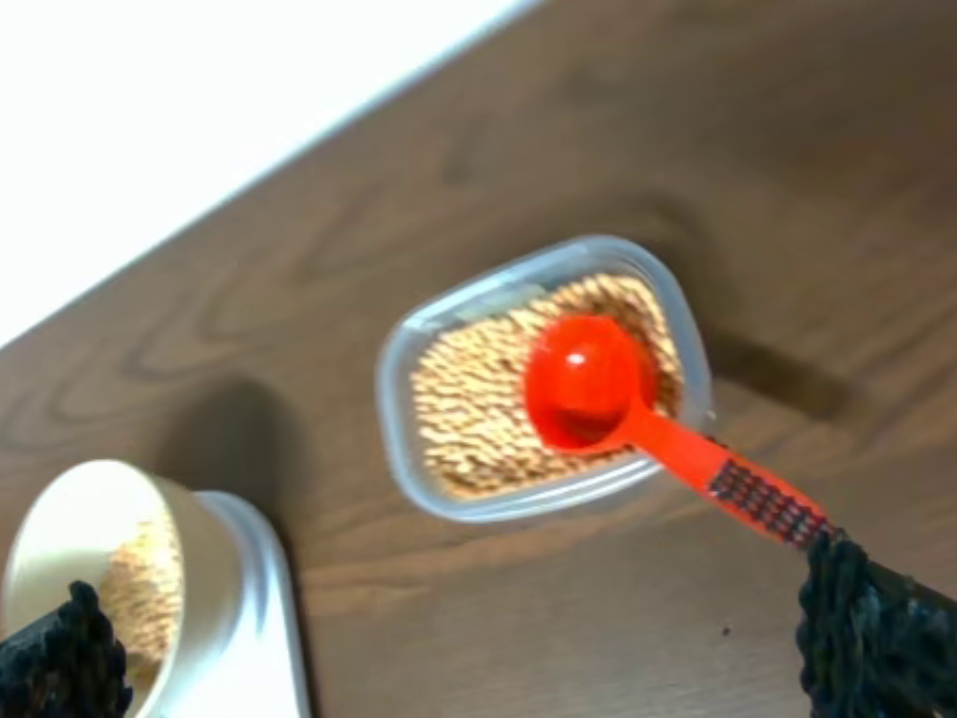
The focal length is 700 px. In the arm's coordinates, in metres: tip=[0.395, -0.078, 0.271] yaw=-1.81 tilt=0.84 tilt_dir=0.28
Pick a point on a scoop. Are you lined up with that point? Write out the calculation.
Scoop: pixel (592, 377)
Where the gripper would land if lowered straight down: (721, 591)
Gap right in the image ~ -0.041 m
Gap up in the image ~ 0.099 m
Image right, in the arm's axes = (cos(yaw), sin(yaw)) = (cos(-1.81), sin(-1.81)) = (-0.237, -0.972)
Image up, in the arm's axes = (-sin(yaw), cos(yaw)) = (0.972, -0.237)
Move = gap right * image right + gap up * image up = -0.041 * (-0.237, -0.972) + 0.099 * (0.972, -0.237) = (0.106, 0.016) m
Goal = tip + move = (0.395, -0.078) + (0.106, 0.016) = (0.501, -0.062) m
Length of the move = sqrt(0.106**2 + 0.016**2) = 0.107 m
Lined up (within 0.02 m)? 0.107 >= 0.02, so no
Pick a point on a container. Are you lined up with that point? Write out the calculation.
Container: pixel (597, 255)
Where the gripper would land if lowered straight down: (721, 591)
Gap right in the image ~ -0.030 m
Gap up in the image ~ 0.154 m
Image right, in the arm's axes = (cos(yaw), sin(yaw)) = (cos(-1.81), sin(-1.81)) = (-0.237, -0.972)
Image up, in the arm's axes = (-sin(yaw), cos(yaw)) = (0.972, -0.237)
Move = gap right * image right + gap up * image up = -0.030 * (-0.237, -0.972) + 0.154 * (0.972, -0.237) = (0.157, -0.007) m
Goal = tip + move = (0.395, -0.078) + (0.157, -0.007) = (0.552, -0.085) m
Length of the move = sqrt(0.157**2 + (-0.007)**2) = 0.157 m
Lined up (within 0.02 m)? 0.157 >= 0.02, so no
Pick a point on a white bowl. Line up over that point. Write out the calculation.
White bowl: pixel (88, 511)
Where the gripper would land if lowered straight down: (721, 591)
Gap right in the image ~ -0.385 m
Gap up in the image ~ 0.046 m
Image right, in the arm's axes = (cos(yaw), sin(yaw)) = (cos(-1.81), sin(-1.81)) = (-0.237, -0.972)
Image up, in the arm's axes = (-sin(yaw), cos(yaw)) = (0.972, -0.237)
Move = gap right * image right + gap up * image up = -0.385 * (-0.237, -0.972) + 0.046 * (0.972, -0.237) = (0.136, 0.363) m
Goal = tip + move = (0.395, -0.078) + (0.136, 0.363) = (0.531, 0.285) m
Length of the move = sqrt(0.136**2 + 0.363**2) = 0.388 m
Lined up before the move (within 0.02 m)? 0.388 >= 0.02, so no
